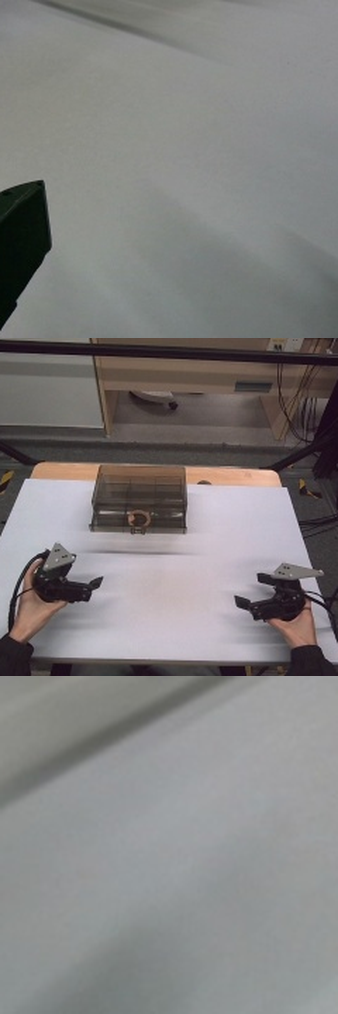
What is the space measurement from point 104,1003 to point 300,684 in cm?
14.5

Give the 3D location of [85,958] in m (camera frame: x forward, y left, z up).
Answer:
(0.151, 0.024, -0.032)

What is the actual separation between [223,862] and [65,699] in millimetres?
90

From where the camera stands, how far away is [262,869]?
0.169 m

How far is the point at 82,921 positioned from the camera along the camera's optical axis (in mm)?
156

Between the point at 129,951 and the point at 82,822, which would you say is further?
the point at 82,822

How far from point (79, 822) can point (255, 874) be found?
58mm

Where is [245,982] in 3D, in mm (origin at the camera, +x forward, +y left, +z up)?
(151, -20, -38)

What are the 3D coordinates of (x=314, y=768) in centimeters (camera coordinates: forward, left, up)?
(19.2, -5.1, 2.7)

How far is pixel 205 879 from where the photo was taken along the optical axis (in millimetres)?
166

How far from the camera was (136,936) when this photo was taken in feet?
0.509

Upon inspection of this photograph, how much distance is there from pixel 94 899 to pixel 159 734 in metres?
0.070

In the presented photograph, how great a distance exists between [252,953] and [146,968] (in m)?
0.030

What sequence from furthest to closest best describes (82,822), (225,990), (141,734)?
(141,734) → (82,822) → (225,990)

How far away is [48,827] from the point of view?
172mm

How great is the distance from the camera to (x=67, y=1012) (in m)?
0.143

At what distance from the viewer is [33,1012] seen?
0.142 m

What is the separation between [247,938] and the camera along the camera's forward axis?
0.515 ft

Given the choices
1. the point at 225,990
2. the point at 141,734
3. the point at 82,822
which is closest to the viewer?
the point at 225,990

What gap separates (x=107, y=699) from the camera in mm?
204

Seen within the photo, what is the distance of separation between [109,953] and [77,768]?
6.8 centimetres

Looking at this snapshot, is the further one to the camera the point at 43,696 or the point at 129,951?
the point at 43,696

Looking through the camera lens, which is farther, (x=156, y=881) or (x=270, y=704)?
(x=270, y=704)
